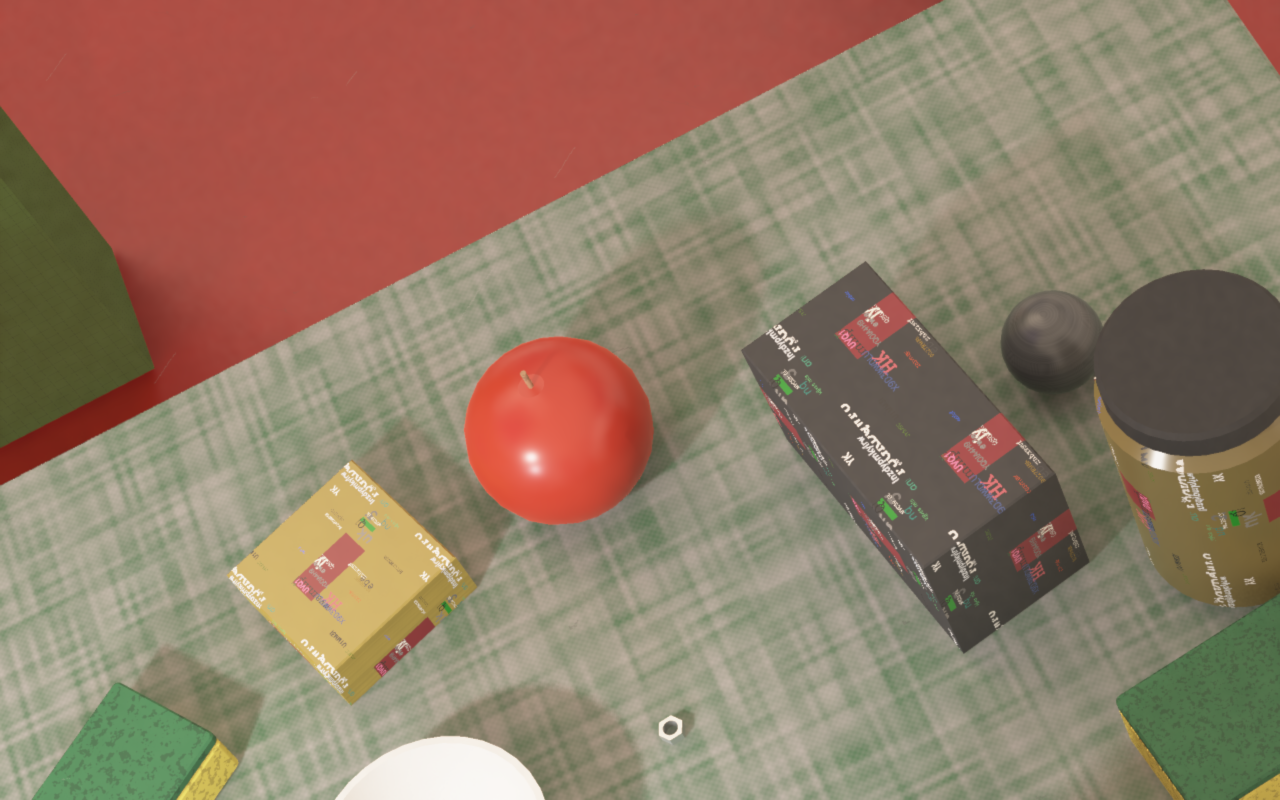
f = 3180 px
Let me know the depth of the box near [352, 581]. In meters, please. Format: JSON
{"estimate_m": 1.34}
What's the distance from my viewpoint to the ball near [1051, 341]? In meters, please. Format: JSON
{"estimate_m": 1.29}
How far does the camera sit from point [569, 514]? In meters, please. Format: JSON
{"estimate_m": 1.32}
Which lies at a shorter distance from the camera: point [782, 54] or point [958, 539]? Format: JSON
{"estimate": "point [958, 539]"}
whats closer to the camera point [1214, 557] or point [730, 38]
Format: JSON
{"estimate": "point [1214, 557]"}
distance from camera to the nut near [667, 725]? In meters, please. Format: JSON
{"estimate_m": 1.29}
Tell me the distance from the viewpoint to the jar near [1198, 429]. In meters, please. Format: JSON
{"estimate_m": 1.14}
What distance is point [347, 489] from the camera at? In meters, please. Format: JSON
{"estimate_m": 1.37}
